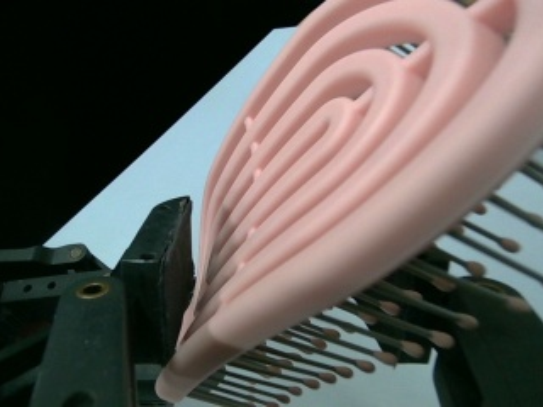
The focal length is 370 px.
So how far away from us is the surface at (531, 302) in this picture in centimetres? -> 18.0 cm.
Find the distance between the bristles at (419, 323) and the camera. Use centimetres. -> 7.0 cm.
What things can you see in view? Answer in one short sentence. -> I can see a pink hairbrush with dark bristles, black gripper fingers, and a pale surface against a dark background.
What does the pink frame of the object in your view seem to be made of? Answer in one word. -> Plastic
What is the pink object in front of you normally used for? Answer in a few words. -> Brushing hair
Compared with the surface at (263, 44), is the surface at (228, 351) farther from the camera? Yes or no? -> No.
